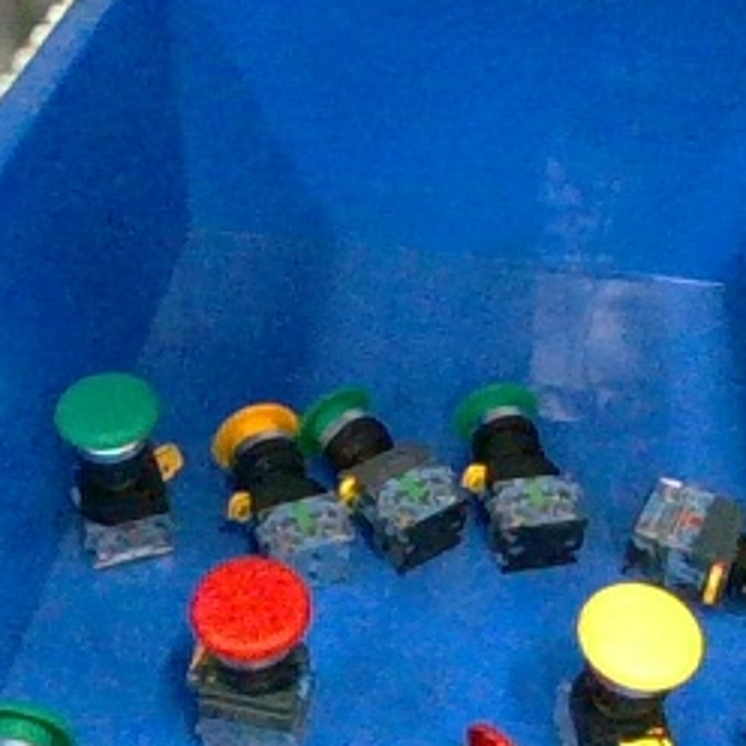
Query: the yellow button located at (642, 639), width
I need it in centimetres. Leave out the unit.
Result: 4
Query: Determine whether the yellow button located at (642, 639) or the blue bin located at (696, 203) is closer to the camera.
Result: yellow button
